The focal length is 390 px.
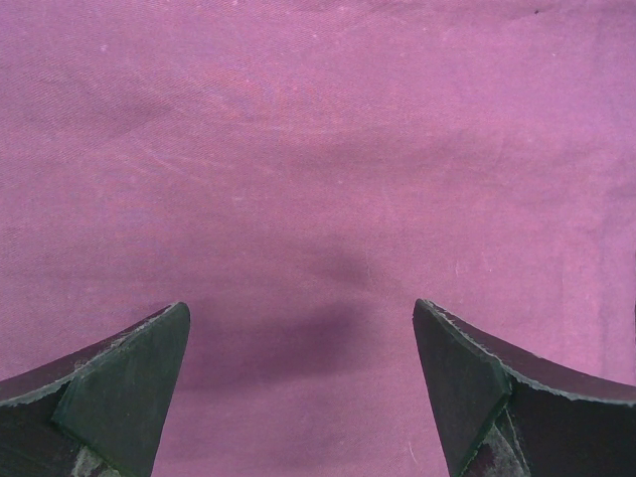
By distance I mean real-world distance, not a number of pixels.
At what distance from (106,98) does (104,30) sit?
26mm

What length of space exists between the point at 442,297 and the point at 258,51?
0.140 m

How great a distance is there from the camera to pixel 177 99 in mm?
162

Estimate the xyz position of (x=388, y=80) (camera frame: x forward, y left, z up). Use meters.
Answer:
(0.178, -0.032, 0.072)

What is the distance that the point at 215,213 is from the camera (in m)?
0.168

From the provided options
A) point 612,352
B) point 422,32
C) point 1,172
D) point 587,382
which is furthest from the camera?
point 612,352

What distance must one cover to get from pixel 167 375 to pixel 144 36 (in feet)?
0.432

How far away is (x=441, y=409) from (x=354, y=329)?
0.069 m

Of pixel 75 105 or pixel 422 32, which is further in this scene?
pixel 422 32

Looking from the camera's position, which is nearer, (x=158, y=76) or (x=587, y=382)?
(x=587, y=382)

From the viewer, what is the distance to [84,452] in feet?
0.265

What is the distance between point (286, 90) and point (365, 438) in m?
0.165

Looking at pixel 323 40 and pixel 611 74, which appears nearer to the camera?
pixel 323 40

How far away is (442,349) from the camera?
11.5 centimetres

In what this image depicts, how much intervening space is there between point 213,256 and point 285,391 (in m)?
0.070

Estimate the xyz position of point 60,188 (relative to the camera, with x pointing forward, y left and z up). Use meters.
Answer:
(0.156, 0.102, 0.020)

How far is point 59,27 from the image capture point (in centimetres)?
15.3

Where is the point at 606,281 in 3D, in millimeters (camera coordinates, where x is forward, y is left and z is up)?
(206, -155, -23)

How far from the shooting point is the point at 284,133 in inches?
6.73

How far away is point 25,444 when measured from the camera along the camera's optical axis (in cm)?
6.5

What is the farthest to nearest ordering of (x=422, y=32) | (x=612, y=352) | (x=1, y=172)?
(x=612, y=352), (x=422, y=32), (x=1, y=172)

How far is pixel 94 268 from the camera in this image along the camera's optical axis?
0.160m

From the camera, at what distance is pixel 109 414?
9.1cm
